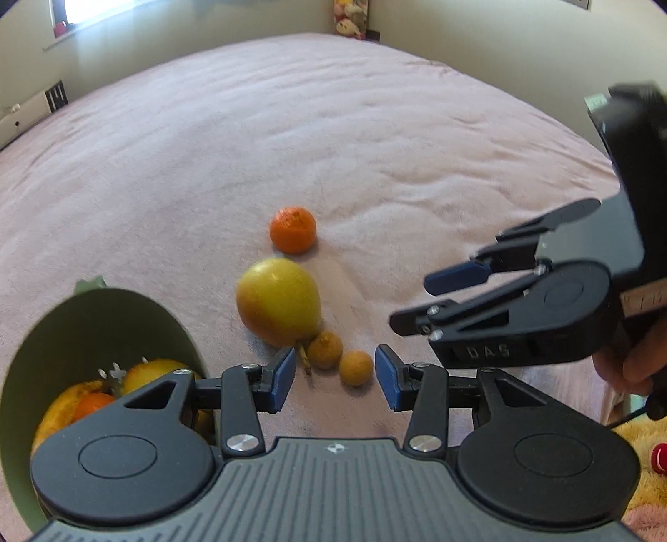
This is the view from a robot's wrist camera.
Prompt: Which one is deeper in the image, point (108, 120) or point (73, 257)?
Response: Point (108, 120).

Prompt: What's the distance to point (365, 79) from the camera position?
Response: Around 65.7 cm.

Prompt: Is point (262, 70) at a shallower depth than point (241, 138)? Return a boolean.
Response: False

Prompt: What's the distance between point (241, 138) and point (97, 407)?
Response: Around 43.5 cm.

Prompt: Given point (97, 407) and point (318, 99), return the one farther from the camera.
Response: Point (318, 99).

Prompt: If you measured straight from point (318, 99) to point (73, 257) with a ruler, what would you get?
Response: Around 52.2 cm.

